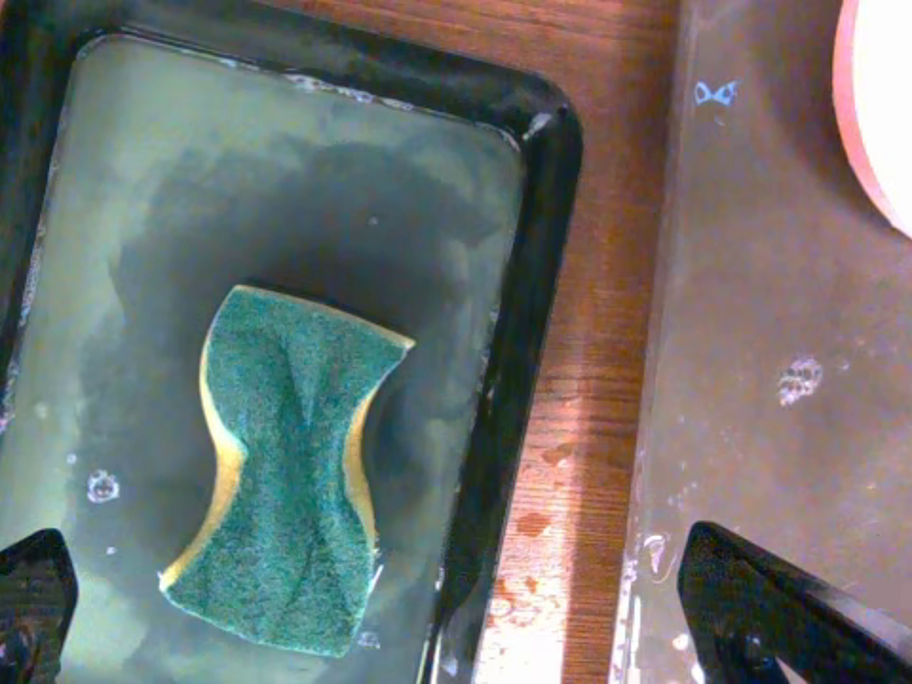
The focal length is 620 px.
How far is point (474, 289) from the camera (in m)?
0.243
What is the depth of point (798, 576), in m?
0.075
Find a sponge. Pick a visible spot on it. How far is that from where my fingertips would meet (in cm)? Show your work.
Where the fingertips would meet: pixel (376, 562), depth ≈ 9.5 cm
Sponge: pixel (268, 576), depth ≈ 20.6 cm
Ahead = object depth − fingertip depth = 20.6 − 9.5 = 11.1 cm
Right of the fingertips ≈ -3.7 cm
Down from the fingertips ≈ 4.4 cm
Straight-line distance = √(ahead² + right² + down²) = √(11.1² + (-3.7)² + 4.4²) = 12.5 cm
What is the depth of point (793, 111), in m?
0.262
